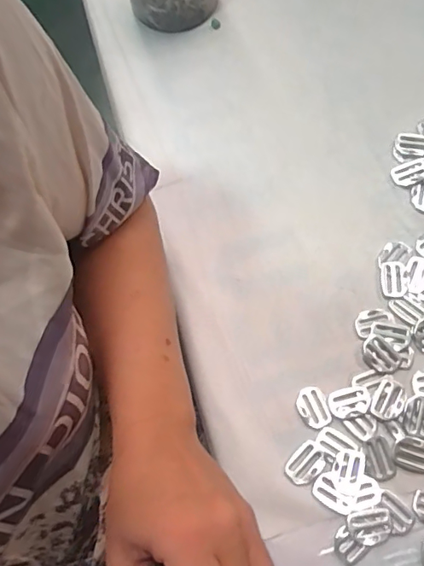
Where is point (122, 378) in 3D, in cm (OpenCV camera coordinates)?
(-5.3, 6.0, 31.0)

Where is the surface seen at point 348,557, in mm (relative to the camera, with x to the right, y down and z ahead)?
(103, 205, 354)

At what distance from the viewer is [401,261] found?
1.438ft

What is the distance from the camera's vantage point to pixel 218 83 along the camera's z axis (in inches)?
21.36

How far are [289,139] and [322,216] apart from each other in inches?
3.82

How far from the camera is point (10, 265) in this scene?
0.235 meters

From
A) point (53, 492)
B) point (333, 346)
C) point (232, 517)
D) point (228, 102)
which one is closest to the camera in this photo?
point (232, 517)

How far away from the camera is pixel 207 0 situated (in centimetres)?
55.9

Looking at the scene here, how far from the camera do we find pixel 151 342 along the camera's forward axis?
0.330m

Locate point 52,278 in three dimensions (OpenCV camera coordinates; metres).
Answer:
(-0.075, -0.001, 0.245)

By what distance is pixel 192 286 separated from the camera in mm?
457

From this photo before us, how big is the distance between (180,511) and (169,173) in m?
0.337

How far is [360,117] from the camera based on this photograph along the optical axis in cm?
50.8

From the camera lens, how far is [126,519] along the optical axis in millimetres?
253

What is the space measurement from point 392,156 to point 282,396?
26.1 cm

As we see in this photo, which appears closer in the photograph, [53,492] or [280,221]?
[53,492]

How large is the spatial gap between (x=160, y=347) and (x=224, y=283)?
0.459ft

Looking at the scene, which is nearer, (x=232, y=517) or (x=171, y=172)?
(x=232, y=517)

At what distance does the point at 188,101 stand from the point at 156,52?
79 mm

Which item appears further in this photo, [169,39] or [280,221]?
[169,39]

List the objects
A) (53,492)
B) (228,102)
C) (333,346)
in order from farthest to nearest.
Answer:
(228,102) > (333,346) > (53,492)

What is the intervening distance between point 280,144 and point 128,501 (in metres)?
0.380

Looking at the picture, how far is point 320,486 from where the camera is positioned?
375 millimetres
